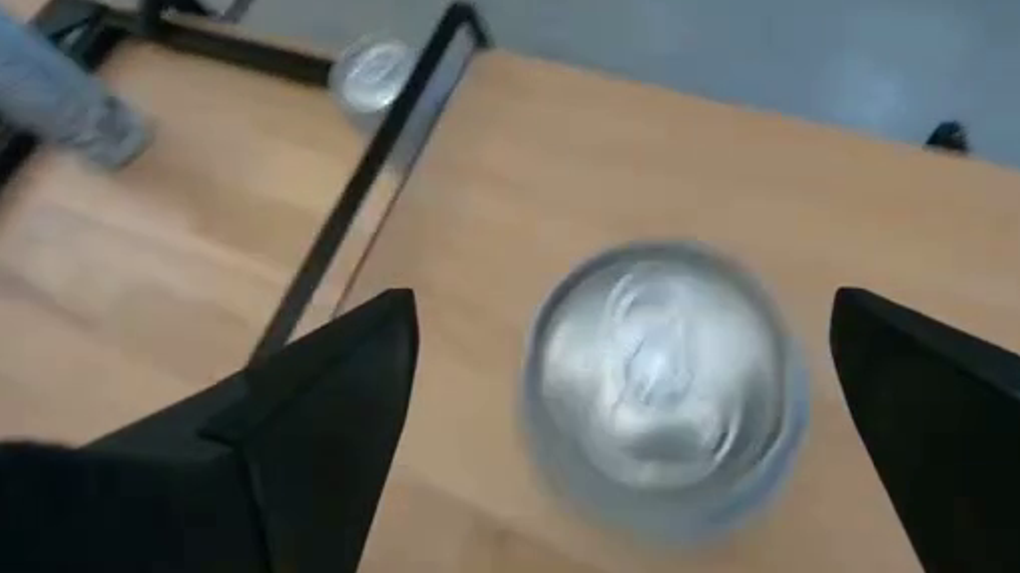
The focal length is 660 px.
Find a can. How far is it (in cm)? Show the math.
Pixel: (41, 93)
Edge pixels: (0, 113), (51, 44)
Size in the image = √((51 - 0)² + (113 - 44)²) = 86 px
Physical size ≈ 5.9 cm
Depth = focal length · physical size / size in the image = 660 · 5.9 / 86 = 45.3 cm
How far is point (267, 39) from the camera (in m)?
0.541
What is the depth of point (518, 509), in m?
0.234
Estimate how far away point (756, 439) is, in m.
0.231
